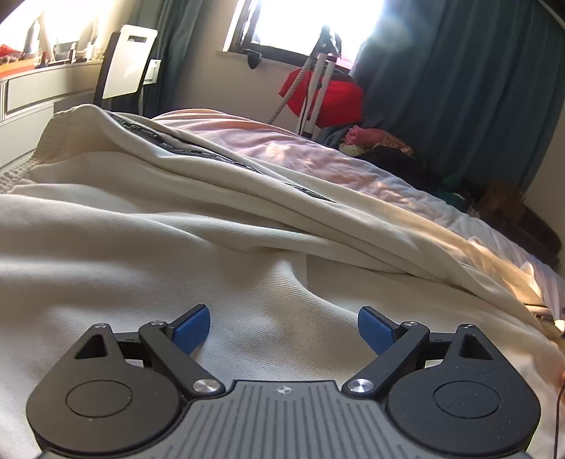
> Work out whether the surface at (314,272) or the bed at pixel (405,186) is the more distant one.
the bed at pixel (405,186)
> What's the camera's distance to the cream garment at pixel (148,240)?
roughly 0.155 meters
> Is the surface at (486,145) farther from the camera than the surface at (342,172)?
yes
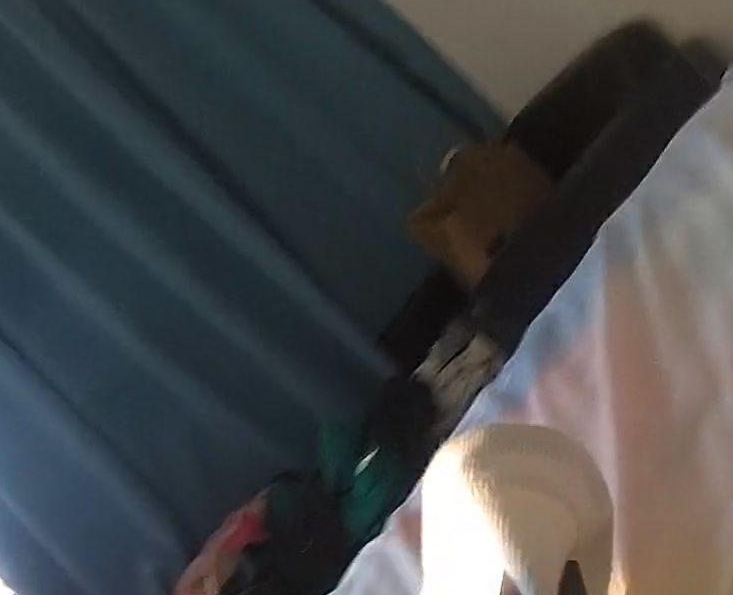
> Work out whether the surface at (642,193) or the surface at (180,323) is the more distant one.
the surface at (180,323)
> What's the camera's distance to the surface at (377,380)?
roughly 1.606 meters
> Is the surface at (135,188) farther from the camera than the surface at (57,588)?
yes
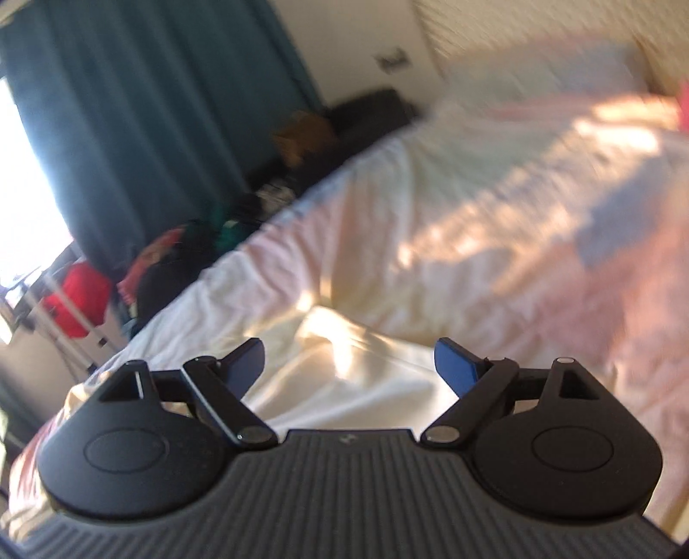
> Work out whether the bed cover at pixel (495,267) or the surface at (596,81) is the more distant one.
the surface at (596,81)
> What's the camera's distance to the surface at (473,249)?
roughly 0.367 meters
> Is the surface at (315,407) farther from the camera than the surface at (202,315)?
no
